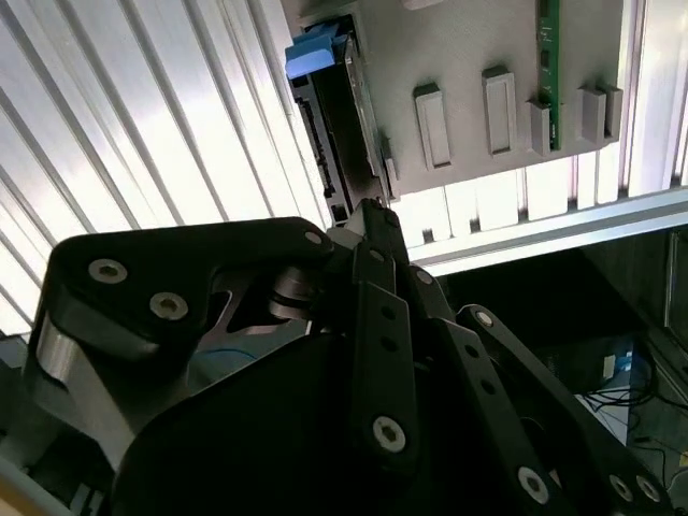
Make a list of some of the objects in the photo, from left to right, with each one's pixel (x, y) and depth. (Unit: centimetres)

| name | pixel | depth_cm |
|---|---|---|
| gray fixture plate | [448, 43] | 27.5 |
| green circuit board | [550, 41] | 25.7 |

